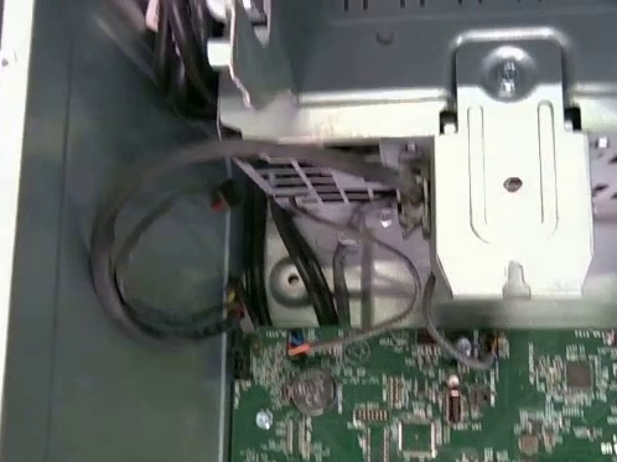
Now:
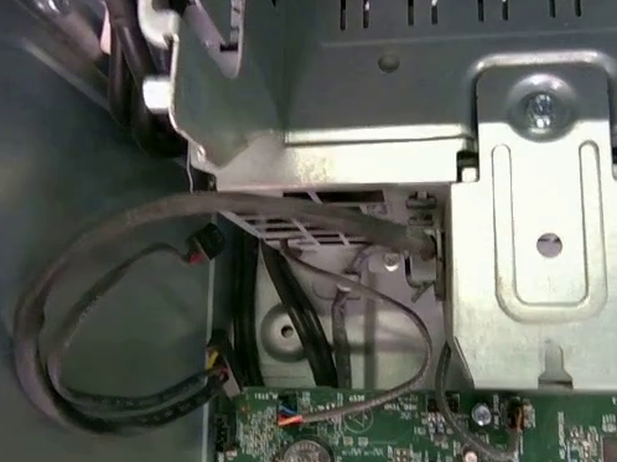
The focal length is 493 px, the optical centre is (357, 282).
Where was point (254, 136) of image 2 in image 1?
[277, 97]
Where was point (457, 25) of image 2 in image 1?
[440, 7]
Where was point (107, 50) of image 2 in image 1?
[152, 26]
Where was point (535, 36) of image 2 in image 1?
[503, 16]
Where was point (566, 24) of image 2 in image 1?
[529, 6]
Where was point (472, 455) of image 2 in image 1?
[455, 379]
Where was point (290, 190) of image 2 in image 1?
[303, 141]
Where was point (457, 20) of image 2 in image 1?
[441, 3]
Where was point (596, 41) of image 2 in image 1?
[552, 20]
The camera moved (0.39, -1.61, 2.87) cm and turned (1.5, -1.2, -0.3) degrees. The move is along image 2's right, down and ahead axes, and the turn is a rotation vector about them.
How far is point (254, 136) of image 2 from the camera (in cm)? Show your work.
Same point in image 1: (277, 97)
Lens distortion: small
Without the rotation = (277, 97) rotated by (-1.5, 1.2, 0.3) degrees = (289, 112)
Disparity in x = 289 - 254 = 35 px
Pixels from centre = 289 - 357 = -68 px
Depth = (focal length * move right - pixels from centre * move ahead) / disparity = (493 * 0.39 - (-68) * 2.87) / 35 = (192.27 - (-195.16)) / 35 = 387.43 / 35 = 11.1 cm
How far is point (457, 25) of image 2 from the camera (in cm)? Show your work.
Same point in image 1: (440, 7)
Lens distortion: small
Without the rotation = (440, 7) rotated by (-1.5, 1.2, 0.3) degrees = (451, 23)
Disparity in x = 451 - 457 = -6 px, too small to triangulate
Depth by eye ≈ 12.2 cm
